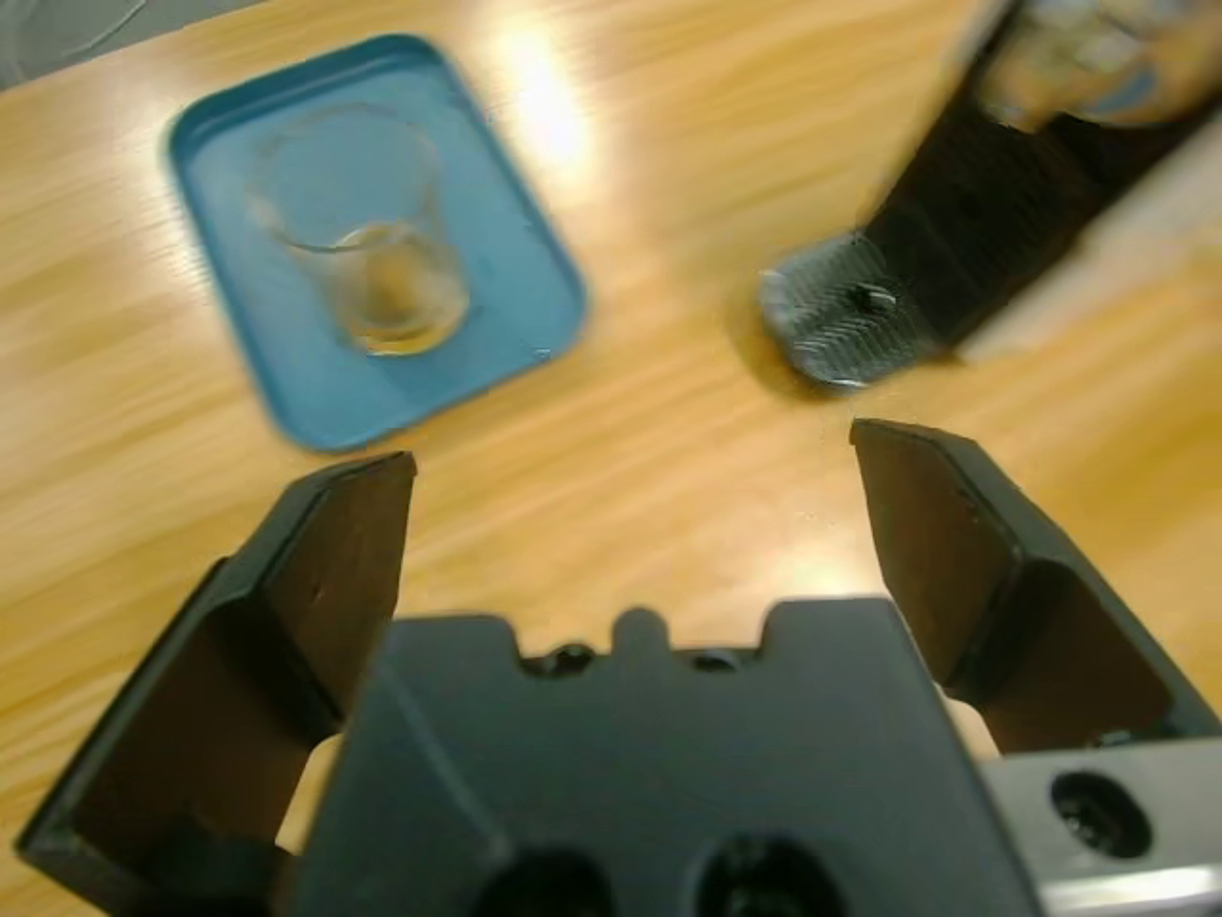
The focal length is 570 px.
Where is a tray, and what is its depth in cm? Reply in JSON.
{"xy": [333, 396], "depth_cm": 28.5}
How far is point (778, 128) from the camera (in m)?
0.35
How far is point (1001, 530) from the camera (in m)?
0.08
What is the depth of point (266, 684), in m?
0.08
